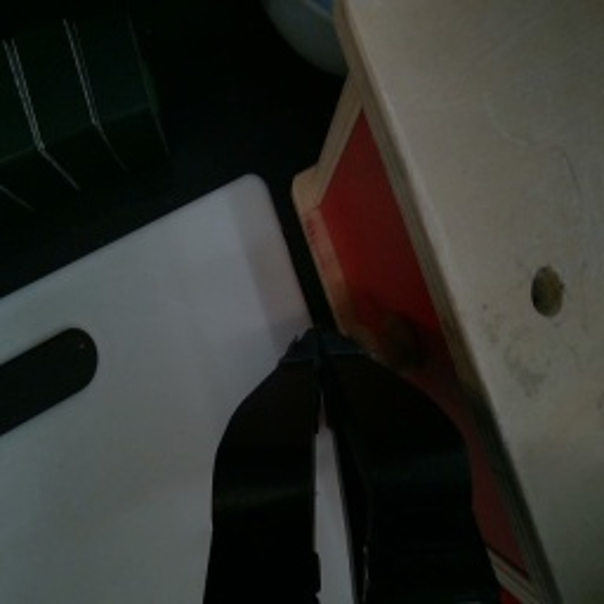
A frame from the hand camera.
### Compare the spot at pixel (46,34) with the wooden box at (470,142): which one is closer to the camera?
The wooden box at (470,142).

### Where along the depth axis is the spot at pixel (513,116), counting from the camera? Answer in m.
0.09 m.

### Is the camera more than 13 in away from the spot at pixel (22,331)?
No.

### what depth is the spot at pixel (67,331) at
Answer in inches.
7 in.

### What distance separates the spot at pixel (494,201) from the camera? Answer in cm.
8 cm.

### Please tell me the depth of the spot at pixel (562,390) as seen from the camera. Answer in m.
0.08 m.

